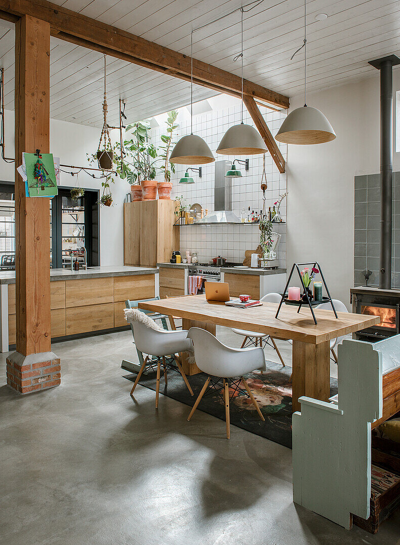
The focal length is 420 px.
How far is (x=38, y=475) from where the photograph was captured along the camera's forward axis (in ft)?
7.99

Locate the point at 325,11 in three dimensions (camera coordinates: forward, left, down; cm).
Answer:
(370, -111, -231)

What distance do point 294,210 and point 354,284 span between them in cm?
145

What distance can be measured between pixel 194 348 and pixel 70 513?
1259 millimetres

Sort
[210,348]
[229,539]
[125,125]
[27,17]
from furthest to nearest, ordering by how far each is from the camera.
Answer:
[125,125], [27,17], [210,348], [229,539]

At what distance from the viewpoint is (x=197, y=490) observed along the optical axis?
2.28m

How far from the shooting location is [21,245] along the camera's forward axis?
364 centimetres

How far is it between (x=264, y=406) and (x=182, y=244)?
195 inches

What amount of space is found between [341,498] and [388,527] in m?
0.27

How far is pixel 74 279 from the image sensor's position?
5.43m

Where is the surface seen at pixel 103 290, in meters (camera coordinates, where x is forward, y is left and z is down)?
(5.79, 1.33, 0.25)

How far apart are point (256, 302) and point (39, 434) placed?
213 cm

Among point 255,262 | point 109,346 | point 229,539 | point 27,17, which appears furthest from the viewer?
point 255,262

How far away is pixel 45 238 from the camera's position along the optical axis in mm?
3681

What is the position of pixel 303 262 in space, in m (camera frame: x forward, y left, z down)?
(6.24, -1.54, -0.15)

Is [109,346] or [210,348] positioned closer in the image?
[210,348]

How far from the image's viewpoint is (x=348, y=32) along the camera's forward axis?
13.5 feet

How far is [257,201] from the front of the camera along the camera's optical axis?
6.61 meters

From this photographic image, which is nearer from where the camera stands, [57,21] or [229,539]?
[229,539]

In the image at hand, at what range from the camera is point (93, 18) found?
3.85 meters

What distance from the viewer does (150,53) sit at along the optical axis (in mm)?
4309

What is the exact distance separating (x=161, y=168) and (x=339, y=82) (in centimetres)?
370
